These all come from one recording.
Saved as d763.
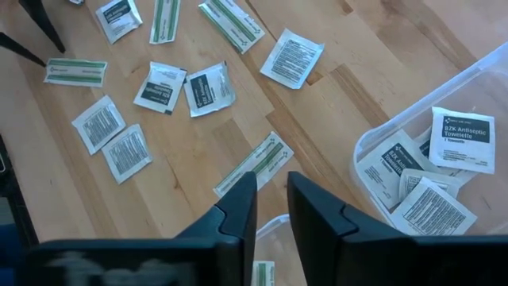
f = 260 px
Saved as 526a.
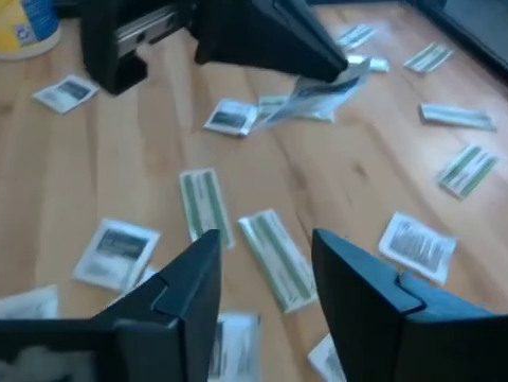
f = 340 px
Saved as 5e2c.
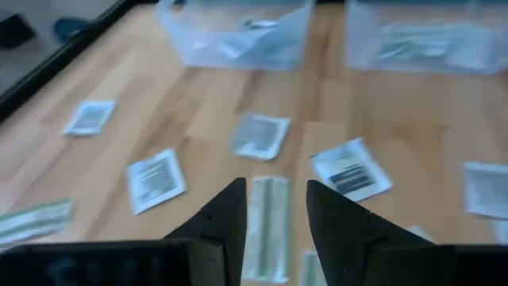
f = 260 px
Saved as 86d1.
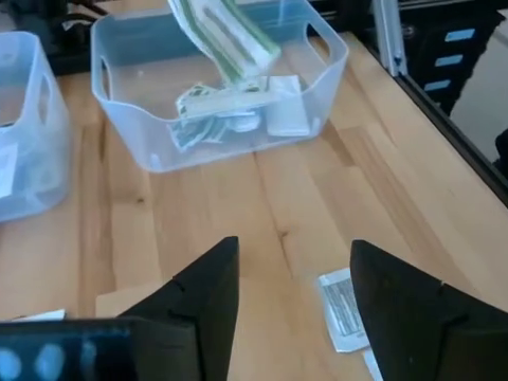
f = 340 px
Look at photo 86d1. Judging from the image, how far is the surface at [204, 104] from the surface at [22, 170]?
It's about 159 millimetres.
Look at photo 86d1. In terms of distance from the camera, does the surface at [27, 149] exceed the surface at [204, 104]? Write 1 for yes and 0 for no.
0
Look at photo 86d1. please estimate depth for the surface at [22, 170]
The depth is 247 millimetres.
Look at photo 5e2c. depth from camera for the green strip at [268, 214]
The camera is 223 millimetres from the green strip at [268, 214].
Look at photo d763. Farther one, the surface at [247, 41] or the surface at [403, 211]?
Looks like the surface at [247, 41].
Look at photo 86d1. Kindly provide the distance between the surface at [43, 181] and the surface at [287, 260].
That's roughly 193 millimetres.
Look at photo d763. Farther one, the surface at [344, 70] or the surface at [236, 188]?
The surface at [344, 70] is further.
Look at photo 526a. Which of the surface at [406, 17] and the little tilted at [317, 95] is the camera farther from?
The surface at [406, 17] sits farther back.
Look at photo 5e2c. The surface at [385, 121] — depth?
About 271 millimetres.
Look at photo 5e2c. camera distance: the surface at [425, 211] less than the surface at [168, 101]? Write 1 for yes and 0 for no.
1
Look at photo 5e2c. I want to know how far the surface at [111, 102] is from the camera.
About 346 millimetres from the camera.
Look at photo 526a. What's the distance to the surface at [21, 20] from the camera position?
Roughly 394 millimetres from the viewpoint.
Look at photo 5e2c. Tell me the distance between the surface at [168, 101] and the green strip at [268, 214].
Looks like 205 millimetres.
